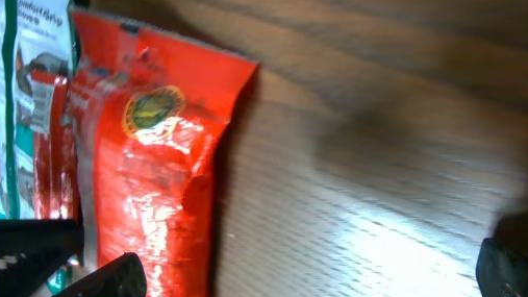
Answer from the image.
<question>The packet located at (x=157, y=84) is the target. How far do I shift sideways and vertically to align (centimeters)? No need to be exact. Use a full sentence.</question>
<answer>The end effector points straight at the packet located at (x=157, y=84) after shifting 7 centimetres left and 4 centimetres up.</answer>
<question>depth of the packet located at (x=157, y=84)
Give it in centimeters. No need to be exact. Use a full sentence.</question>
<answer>The distance from the camera to the packet located at (x=157, y=84) comes out to 15 centimetres.</answer>
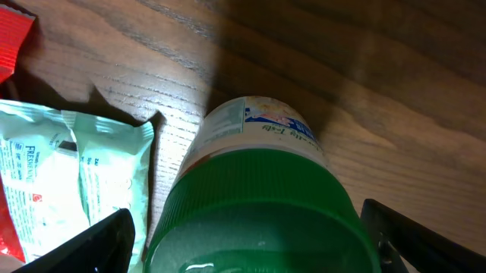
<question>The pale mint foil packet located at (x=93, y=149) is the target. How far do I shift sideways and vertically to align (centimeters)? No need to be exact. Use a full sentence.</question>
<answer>The end effector points straight at the pale mint foil packet located at (x=93, y=149) after shifting 8 centimetres left and 1 centimetre up.</answer>
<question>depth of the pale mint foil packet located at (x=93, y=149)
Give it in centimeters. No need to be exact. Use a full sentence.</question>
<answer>The distance from the camera to the pale mint foil packet located at (x=93, y=149) comes out to 12 centimetres.</answer>
